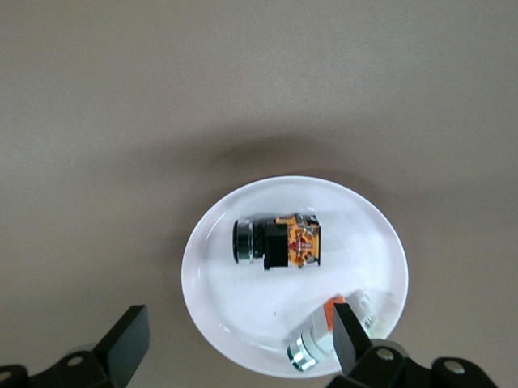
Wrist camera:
How far am I from the white plate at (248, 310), measured at the fingertips? Answer in a sentence.
Measured from the fingertips, the white plate is 13.2 centimetres away.
